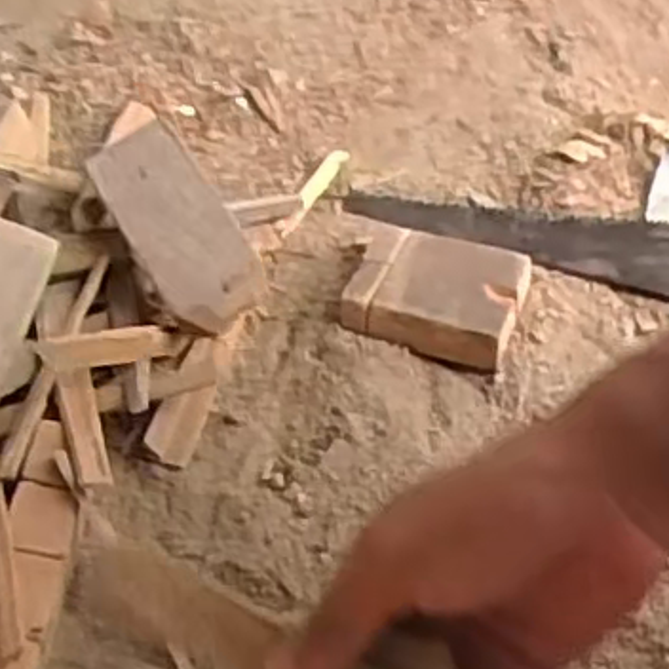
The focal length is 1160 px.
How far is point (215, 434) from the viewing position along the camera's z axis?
60.9cm

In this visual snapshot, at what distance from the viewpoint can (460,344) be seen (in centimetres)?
62.4

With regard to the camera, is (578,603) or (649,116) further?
(649,116)

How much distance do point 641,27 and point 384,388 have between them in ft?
1.258

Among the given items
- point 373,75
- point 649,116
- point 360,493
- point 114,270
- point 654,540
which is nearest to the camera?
point 654,540

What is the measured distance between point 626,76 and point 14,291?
0.439 m

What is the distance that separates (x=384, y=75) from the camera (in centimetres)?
83.1

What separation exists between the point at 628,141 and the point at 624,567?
483 millimetres

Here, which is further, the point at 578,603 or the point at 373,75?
the point at 373,75

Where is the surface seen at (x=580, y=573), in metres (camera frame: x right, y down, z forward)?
(0.067, 0.065, 0.310)

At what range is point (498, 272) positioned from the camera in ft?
2.115

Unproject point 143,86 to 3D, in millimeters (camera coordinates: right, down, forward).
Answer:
(-130, -169, 818)

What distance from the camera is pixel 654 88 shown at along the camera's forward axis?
2.588 feet

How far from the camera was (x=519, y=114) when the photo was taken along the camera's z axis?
0.772 meters

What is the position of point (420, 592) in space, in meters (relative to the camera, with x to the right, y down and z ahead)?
(0.024, 0.070, 0.311)

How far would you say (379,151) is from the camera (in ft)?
2.537

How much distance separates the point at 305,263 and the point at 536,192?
149 millimetres

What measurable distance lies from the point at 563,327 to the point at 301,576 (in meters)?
0.208

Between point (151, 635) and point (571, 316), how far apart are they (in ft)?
0.940

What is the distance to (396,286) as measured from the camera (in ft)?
2.090

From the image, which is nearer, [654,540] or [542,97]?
[654,540]

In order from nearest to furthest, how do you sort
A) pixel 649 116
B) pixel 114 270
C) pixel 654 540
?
1. pixel 654 540
2. pixel 114 270
3. pixel 649 116

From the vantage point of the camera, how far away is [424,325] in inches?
24.60
